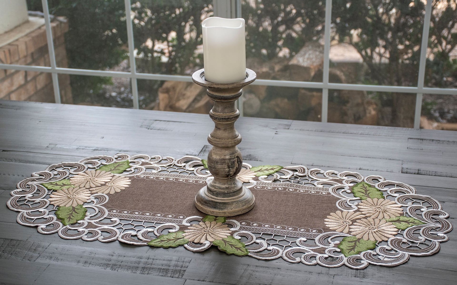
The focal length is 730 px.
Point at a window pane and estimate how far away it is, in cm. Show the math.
Pixel: (371, 108)
Endpoints: (328, 105), (414, 110)
Size in the image = √((414 - 328)² + (110 - 105)²) = 86 px
True size ≈ 24.8 cm
Distance = focal length · true size / size in the image = 730 · 24.8 / 86 = 210.5 cm
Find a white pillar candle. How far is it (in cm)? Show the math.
Pixel: (224, 50)
Endpoints: (222, 17), (226, 82)
Size in the image = √((226 - 222)² + (82 - 17)²) = 65 px
True size ≈ 10.9 cm
Distance = focal length · true size / size in the image = 730 · 10.9 / 65 = 122.4 cm
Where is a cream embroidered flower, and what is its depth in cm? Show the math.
Pixel: (373, 229)
Endpoints: (349, 228), (397, 231)
Size in the image = √((397 - 349)² + (231 - 228)²) = 48 px
True size ≈ 8.2 cm
Distance = focal length · true size / size in the image = 730 · 8.2 / 48 = 124.7 cm
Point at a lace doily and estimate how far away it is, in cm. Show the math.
Pixel: (295, 189)
Endpoints: (13, 192), (451, 227)
Size in the image = √((451 - 13)² + (227 - 192)²) = 439 px
True size ≈ 77.9 cm
Distance = focal length · true size / size in the image = 730 · 77.9 / 439 = 129.5 cm
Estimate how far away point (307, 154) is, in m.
1.546
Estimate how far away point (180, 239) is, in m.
1.221
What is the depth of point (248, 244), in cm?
120.9
